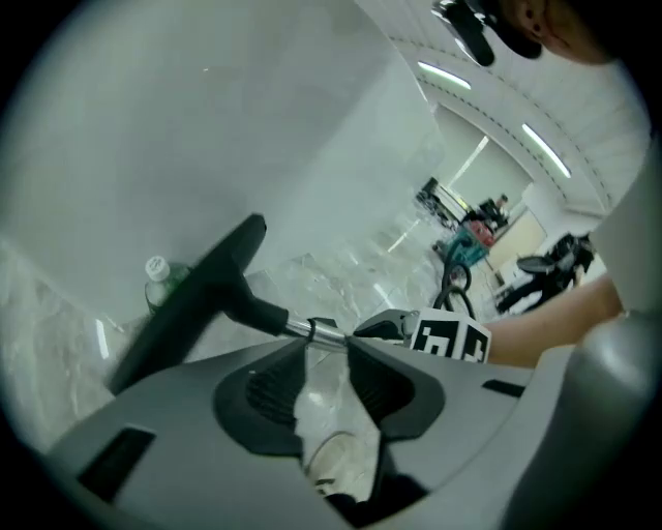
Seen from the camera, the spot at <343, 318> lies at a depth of 45.8 centimeters.
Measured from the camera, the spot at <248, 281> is 38.9 centimeters away.
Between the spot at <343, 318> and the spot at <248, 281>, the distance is 29.3 centimeters.
